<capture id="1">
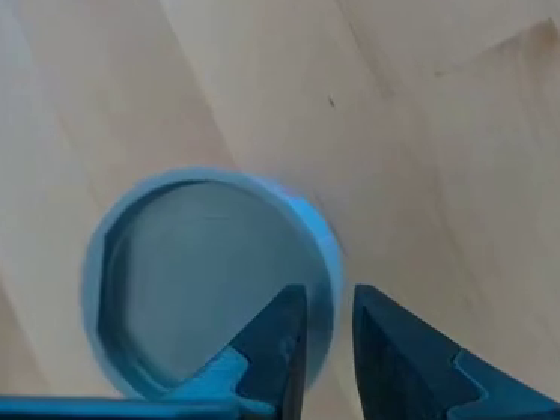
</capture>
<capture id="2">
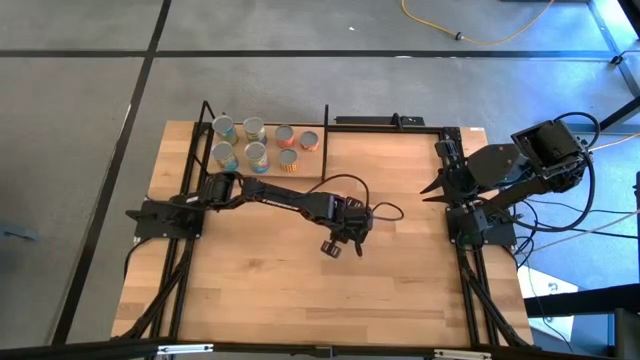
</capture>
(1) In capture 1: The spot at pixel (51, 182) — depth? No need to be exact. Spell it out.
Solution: sixteen centimetres
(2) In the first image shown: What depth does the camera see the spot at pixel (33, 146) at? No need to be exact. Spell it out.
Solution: sixteen centimetres
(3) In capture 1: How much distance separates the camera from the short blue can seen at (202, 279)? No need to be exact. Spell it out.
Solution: fourteen centimetres
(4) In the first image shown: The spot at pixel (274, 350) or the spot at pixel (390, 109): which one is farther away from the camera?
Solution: the spot at pixel (390, 109)
